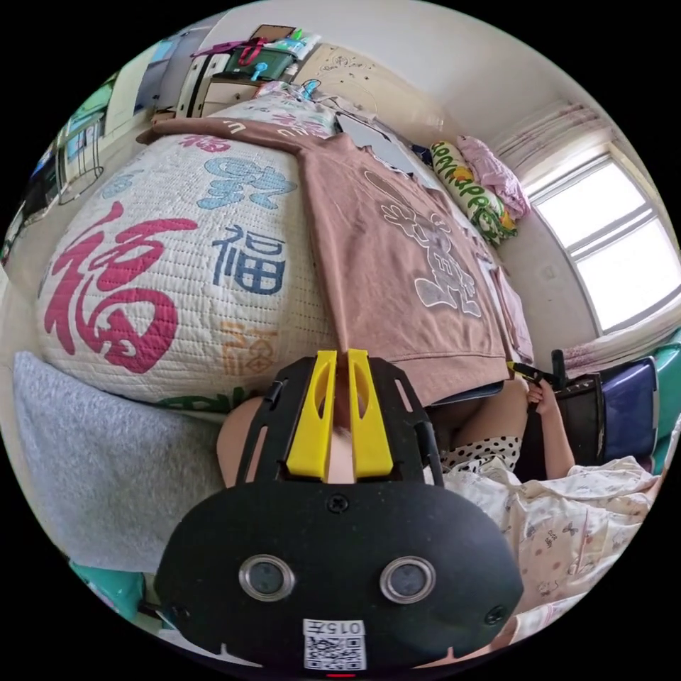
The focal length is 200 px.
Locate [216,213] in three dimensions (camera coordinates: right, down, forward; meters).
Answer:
(-0.205, -0.219, 0.243)

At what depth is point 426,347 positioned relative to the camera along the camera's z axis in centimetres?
36.2

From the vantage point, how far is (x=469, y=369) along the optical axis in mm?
434

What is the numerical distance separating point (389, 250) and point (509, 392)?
2.501 feet

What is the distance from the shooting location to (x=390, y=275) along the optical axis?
14.73 inches

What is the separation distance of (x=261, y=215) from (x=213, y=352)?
0.26 meters

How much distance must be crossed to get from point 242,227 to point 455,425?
1.10 meters

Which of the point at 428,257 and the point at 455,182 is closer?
the point at 428,257

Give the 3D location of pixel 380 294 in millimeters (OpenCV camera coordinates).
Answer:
(68, -94, 342)

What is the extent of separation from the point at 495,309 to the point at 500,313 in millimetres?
224

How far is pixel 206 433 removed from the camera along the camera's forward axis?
0.855 feet

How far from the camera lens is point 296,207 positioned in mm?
341

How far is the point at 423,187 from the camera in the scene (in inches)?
31.29

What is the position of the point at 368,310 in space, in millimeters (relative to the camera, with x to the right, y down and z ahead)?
(43, -59, 316)

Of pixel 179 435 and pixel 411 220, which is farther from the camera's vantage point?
pixel 411 220

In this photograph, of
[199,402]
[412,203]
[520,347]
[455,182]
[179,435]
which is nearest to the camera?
[179,435]

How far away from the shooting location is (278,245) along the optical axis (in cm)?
28.3

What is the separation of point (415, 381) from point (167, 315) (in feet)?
1.23

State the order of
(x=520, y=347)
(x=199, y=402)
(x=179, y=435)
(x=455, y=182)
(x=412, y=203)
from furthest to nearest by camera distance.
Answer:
(x=455, y=182)
(x=520, y=347)
(x=412, y=203)
(x=199, y=402)
(x=179, y=435)

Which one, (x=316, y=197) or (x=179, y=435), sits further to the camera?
(x=316, y=197)

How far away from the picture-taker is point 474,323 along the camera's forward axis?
1.763ft

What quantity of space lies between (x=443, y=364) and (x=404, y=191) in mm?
697

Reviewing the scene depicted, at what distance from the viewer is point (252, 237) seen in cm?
26.5
